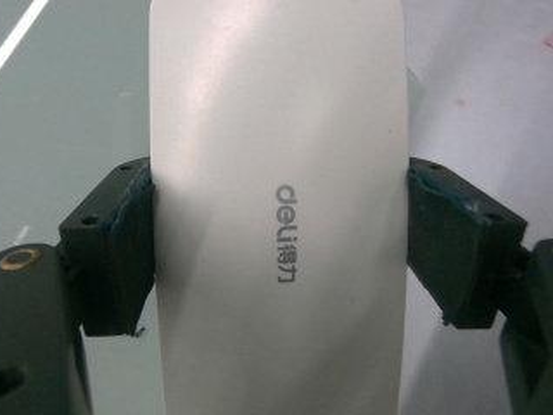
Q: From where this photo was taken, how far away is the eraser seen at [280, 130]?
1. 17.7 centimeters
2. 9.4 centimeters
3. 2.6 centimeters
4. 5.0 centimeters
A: 2
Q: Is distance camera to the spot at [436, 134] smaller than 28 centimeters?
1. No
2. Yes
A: 2
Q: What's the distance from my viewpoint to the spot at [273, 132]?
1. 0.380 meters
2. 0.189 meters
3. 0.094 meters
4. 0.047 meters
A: 3
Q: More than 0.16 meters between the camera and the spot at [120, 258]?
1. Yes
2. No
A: 2
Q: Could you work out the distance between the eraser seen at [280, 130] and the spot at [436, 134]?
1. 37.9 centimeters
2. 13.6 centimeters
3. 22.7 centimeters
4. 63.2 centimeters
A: 2
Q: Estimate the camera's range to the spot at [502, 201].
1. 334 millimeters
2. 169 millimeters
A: 2
